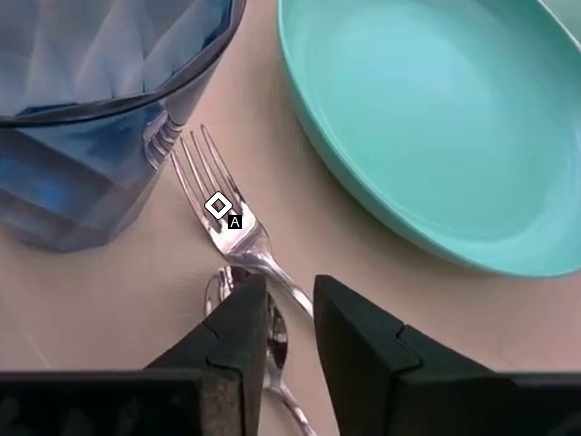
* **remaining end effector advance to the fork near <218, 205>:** 80 millimeters
